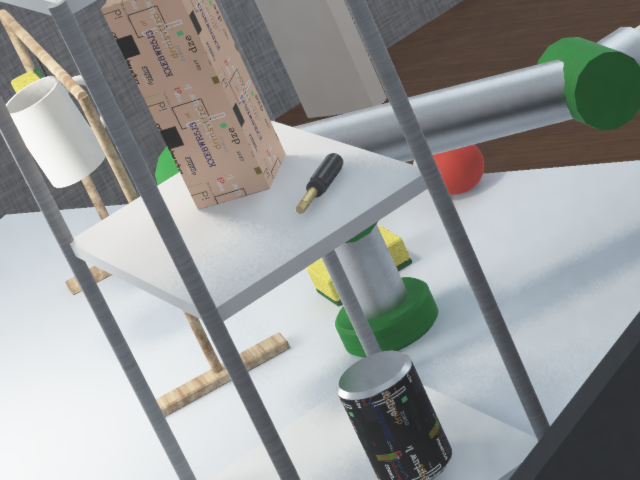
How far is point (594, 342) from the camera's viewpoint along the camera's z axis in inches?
90.78

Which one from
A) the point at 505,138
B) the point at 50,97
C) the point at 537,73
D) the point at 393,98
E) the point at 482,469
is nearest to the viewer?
the point at 393,98

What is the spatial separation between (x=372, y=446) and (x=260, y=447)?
9.08 inches

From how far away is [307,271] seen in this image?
2725mm

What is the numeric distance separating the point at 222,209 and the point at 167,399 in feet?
1.501

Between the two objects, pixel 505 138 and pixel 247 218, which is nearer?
pixel 247 218

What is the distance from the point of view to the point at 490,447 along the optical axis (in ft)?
7.159

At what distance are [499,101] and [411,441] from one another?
40.9cm

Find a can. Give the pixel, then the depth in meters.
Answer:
[394,417], 2.139 meters

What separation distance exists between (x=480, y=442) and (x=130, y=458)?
1.499 ft

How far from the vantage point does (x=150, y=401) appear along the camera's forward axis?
229.5 centimetres

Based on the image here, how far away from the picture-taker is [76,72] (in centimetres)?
516.5

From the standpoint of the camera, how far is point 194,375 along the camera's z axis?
260.5cm

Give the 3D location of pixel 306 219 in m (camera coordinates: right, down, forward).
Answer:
(-0.012, -0.018, 2.048)

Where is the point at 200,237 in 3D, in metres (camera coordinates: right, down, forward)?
(-0.106, -0.002, 2.109)

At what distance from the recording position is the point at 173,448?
2.317m

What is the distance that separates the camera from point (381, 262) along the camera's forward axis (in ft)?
8.032
